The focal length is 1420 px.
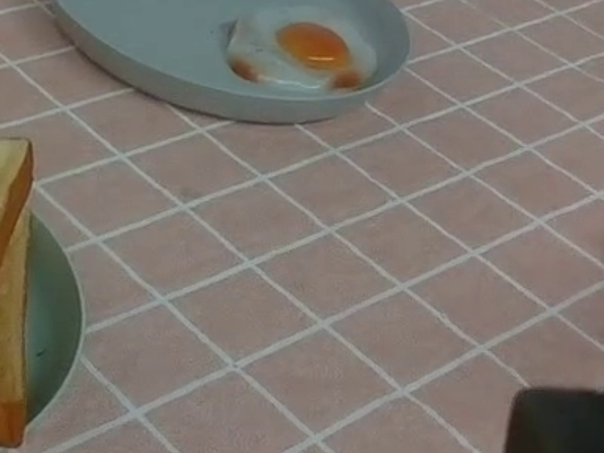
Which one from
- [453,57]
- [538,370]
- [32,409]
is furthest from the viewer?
[453,57]

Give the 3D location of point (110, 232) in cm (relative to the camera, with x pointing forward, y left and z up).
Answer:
(60.3, 8.1, -0.3)

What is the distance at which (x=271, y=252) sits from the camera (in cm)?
62.5

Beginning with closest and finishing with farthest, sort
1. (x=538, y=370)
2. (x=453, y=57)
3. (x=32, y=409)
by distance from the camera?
(x=32, y=409), (x=538, y=370), (x=453, y=57)

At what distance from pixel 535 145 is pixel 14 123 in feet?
0.930

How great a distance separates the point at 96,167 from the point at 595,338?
226 mm

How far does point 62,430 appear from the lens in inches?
19.44

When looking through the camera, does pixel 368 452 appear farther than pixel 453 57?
No

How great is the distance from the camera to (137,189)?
63.7cm

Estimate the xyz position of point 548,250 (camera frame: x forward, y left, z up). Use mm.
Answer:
(692, -112, -10)

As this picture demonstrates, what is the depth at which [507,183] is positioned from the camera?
73.5cm

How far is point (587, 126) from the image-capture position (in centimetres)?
81.1

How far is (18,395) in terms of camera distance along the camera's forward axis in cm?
44.1

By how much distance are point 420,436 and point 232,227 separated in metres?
0.134

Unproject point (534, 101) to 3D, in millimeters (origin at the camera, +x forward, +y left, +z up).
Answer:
(821, -126, 70)

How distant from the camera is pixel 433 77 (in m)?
0.815

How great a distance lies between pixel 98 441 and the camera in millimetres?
495

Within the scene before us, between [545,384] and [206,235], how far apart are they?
14.9cm

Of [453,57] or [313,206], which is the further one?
[453,57]

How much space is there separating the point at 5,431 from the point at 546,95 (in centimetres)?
47.5

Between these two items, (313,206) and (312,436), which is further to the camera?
(313,206)

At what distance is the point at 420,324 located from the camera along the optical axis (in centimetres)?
61.2

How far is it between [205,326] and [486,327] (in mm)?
126
